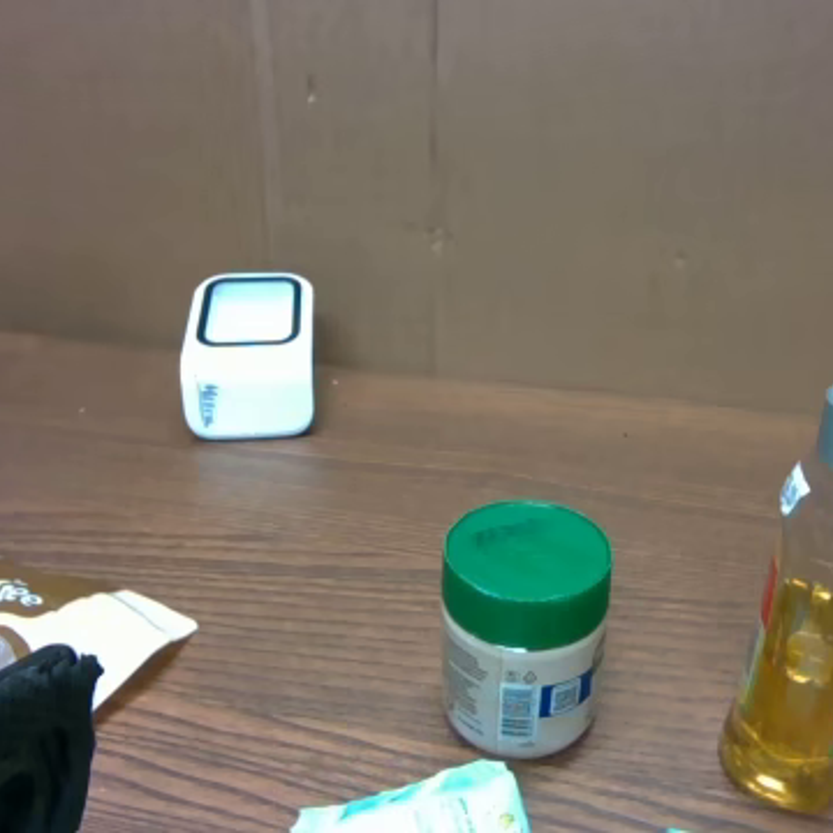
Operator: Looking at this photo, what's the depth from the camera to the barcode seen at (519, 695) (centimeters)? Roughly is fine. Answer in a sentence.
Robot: Along the camera's viewing axis, the barcode seen at (519, 695) is 28cm out.
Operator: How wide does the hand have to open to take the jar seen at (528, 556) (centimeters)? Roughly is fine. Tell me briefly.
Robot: The jar seen at (528, 556) is approximately 6cm in width.
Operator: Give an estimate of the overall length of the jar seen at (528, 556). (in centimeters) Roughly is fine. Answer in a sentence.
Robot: The maximum extent of the jar seen at (528, 556) is roughly 10cm.
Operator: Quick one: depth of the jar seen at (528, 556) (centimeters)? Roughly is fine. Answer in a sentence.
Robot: The jar seen at (528, 556) lies at roughly 28cm from the camera.
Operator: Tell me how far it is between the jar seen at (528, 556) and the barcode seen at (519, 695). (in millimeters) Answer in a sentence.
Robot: The direct distance between the jar seen at (528, 556) and the barcode seen at (519, 695) works out to 51mm.
